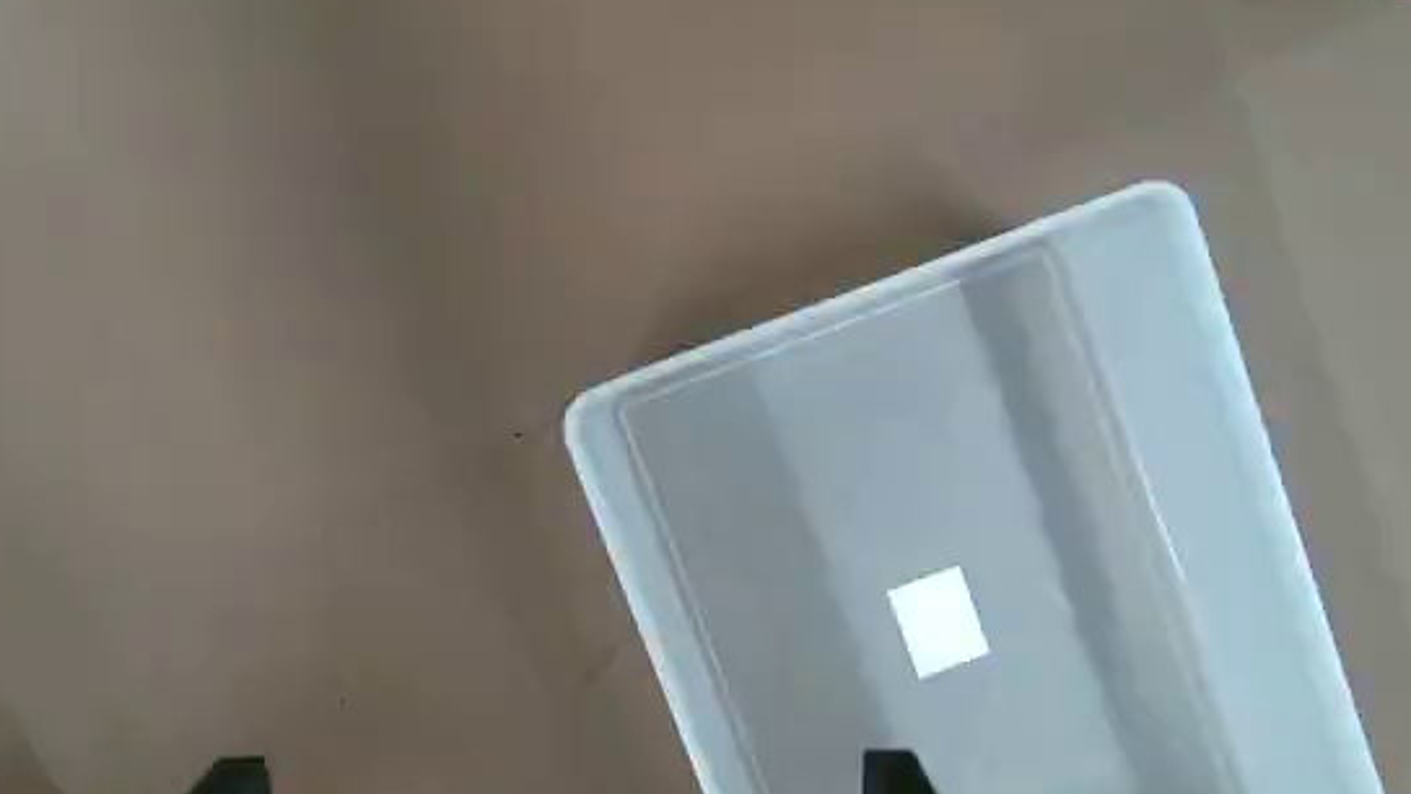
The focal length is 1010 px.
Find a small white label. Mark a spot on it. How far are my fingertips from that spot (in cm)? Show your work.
Where the fingertips would meet: pixel (576, 758), depth ≈ 15.6 cm
Small white label: pixel (940, 624), depth ≈ 47.0 cm
Ahead = object depth − fingertip depth = 47.0 − 15.6 = 31.4 cm
Right of the fingertips ≈ 15.4 cm
Down from the fingertips ≈ 4.7 cm
Total distance = √(ahead² + right² + down²) = √(31.4² + 15.4² + 4.7²) = 35.3 cm
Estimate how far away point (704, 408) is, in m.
0.464
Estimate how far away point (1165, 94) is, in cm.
45.0
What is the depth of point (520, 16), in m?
0.453
